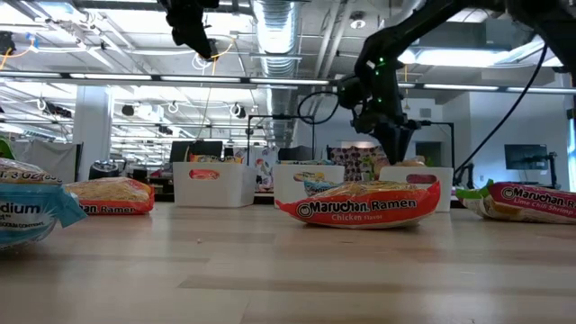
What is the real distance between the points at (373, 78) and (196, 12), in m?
0.371
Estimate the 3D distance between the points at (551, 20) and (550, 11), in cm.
1.4
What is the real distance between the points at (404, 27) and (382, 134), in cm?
21.9
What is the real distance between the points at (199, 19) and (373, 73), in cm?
36.4
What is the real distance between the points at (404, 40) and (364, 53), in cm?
8.3
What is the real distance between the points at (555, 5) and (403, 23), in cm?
23.3
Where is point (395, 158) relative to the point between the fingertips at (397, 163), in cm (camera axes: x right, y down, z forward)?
-1.1, -0.9, -1.9
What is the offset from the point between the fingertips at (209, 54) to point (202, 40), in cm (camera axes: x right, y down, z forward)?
-0.7, -1.9, -2.4
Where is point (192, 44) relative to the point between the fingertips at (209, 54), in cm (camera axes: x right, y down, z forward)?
-3.5, -2.1, 0.3
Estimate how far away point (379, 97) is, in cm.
61.3
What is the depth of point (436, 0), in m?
0.556
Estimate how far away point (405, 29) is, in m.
0.592
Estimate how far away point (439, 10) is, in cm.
54.9
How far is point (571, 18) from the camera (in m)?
0.423
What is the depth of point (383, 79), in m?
0.610
